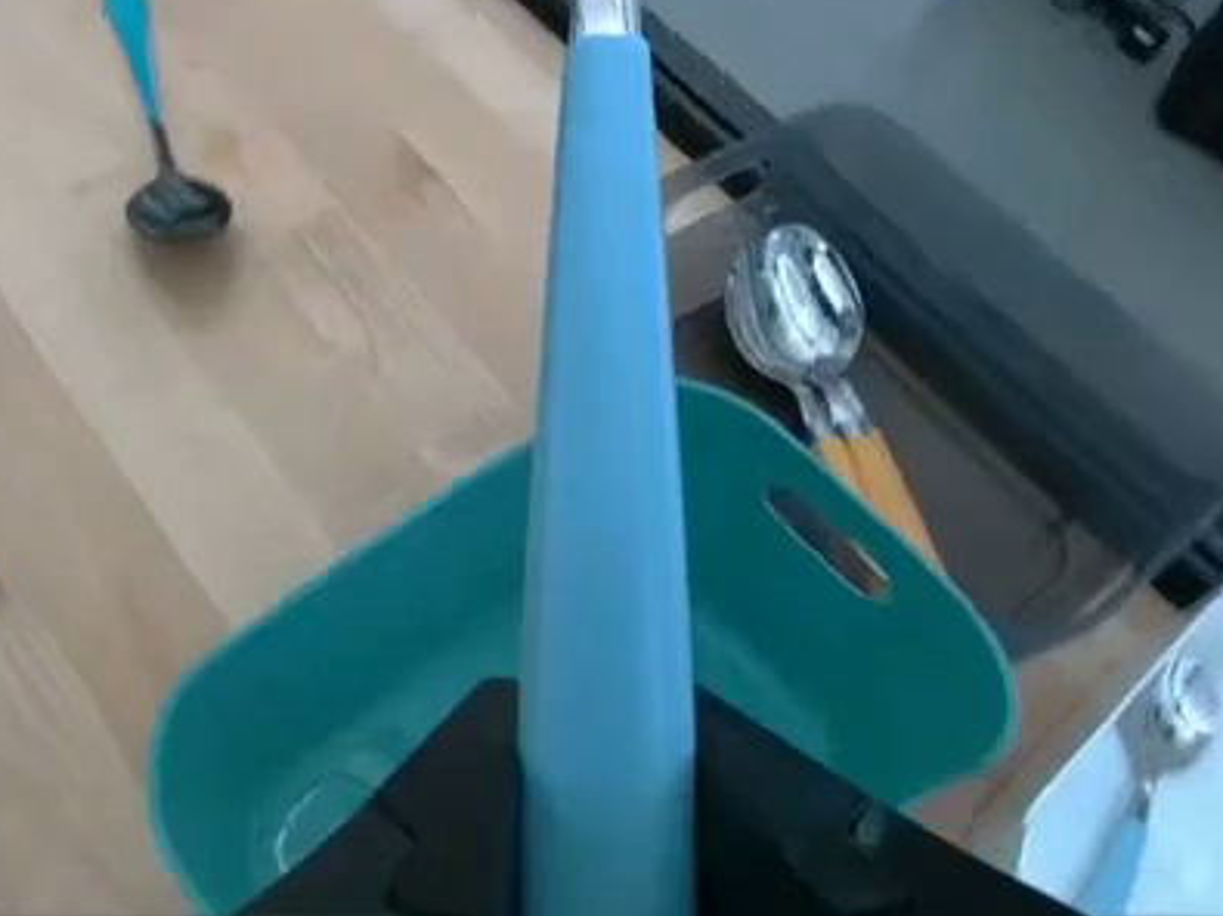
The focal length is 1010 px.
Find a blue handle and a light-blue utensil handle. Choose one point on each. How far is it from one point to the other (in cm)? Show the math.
Blue handle: pixel (128, 32), depth ~ 46.6 cm
Light-blue utensil handle: pixel (605, 722), depth ~ 8.5 cm
Offset across the image ~ 31.0 cm
Depth offset = 46.6 - 8.5 = 38.1 cm
Total distance = sqrt(offset across the image**2 + depth offset**2) = sqrt(31.0**2 + 38.1**2) = 49.1 cm
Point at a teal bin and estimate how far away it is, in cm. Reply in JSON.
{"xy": [853, 657], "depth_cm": 31.1}
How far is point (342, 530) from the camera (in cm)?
35.2
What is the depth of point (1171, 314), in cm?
178.1
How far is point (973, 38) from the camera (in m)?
2.156
